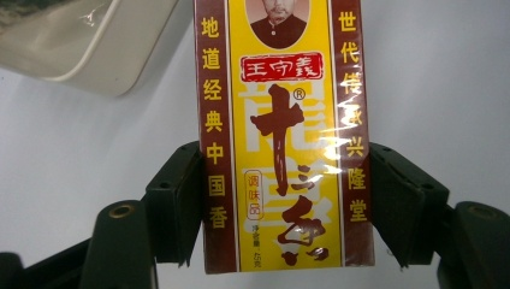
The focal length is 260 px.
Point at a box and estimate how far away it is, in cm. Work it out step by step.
Position in the image: (280, 76)
Endpoints: (199, 137), (367, 129)
Size in the image = √((367 - 199)² + (137 - 129)²) = 168 px
Physical size ≈ 5.2 cm
Distance = focal length × physical size / size in the image = 260 × 5.2 / 168 = 8.0 cm
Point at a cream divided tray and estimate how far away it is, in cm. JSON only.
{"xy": [79, 45], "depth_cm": 21.9}
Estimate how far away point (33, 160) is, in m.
0.220
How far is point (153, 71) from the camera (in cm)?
19.8
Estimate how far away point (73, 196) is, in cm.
20.2
